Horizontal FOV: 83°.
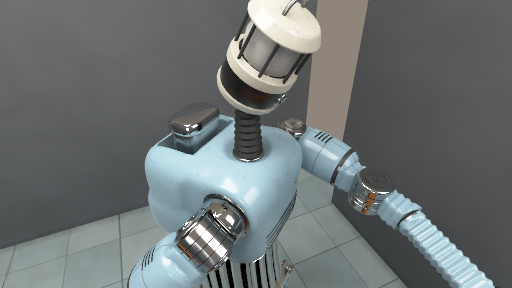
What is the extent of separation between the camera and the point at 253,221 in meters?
0.605

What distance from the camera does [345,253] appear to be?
1813 mm

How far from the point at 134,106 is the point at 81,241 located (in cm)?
99.0

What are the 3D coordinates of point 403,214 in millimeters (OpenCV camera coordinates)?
(337, 161, 659)

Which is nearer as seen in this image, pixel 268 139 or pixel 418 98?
pixel 268 139

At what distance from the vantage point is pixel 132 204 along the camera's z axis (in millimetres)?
2111

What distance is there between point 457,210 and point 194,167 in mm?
1172

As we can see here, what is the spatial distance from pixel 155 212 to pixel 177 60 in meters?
1.162

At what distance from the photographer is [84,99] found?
1612 millimetres

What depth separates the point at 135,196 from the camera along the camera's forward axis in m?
2.085

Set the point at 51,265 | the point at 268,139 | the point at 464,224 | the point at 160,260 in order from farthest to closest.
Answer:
1. the point at 51,265
2. the point at 464,224
3. the point at 268,139
4. the point at 160,260

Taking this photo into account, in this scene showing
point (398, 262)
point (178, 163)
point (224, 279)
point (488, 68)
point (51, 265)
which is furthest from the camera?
point (51, 265)

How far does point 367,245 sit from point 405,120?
2.990ft

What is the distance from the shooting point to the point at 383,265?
1742 millimetres

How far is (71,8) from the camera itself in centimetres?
138.0

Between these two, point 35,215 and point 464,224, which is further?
point 35,215

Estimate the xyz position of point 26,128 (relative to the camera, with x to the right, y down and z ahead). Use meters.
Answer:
(-1.249, -0.084, 1.571)

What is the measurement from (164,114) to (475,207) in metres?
1.677

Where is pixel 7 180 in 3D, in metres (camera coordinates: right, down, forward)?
(-1.440, 0.212, 1.673)

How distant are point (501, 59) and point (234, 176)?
978mm

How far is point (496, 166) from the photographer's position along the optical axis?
1040 mm

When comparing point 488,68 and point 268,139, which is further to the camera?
point 488,68

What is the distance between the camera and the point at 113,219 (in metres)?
2.072
